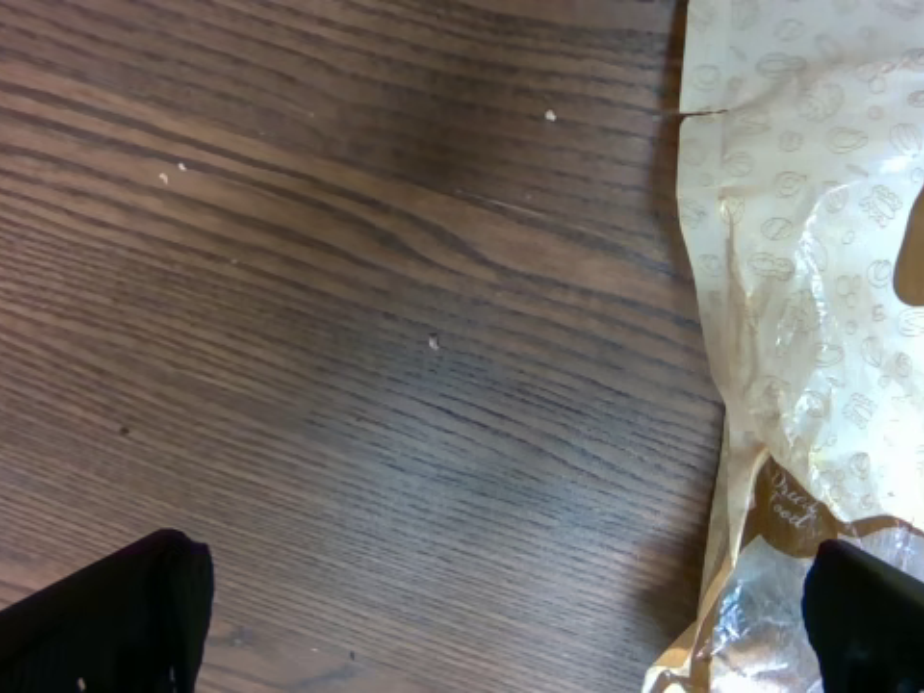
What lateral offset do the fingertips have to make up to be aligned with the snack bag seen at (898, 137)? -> 7.2 cm to the right
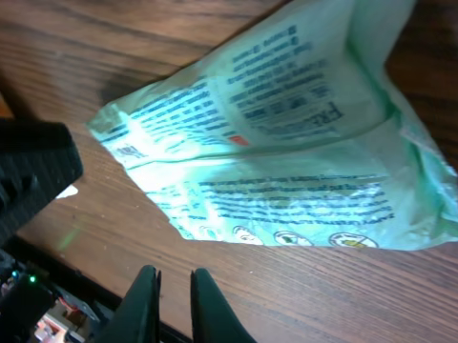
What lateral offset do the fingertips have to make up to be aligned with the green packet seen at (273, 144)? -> 2.3 cm to the right
